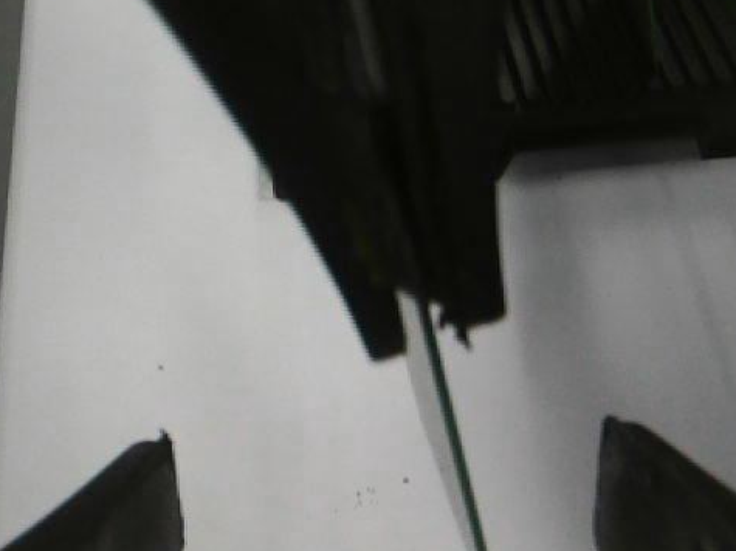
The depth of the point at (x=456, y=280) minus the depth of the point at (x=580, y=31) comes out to -22.4 centimetres.
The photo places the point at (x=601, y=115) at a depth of 29.6 centimetres.
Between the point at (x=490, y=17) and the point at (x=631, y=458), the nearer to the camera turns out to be the point at (x=490, y=17).
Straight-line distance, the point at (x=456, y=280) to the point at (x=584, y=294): 22.0 centimetres.
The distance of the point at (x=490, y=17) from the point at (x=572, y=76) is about 24.3 centimetres.
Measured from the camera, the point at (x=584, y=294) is 29.3 centimetres away.
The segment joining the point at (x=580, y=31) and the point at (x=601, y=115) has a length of 4.0 centimetres.
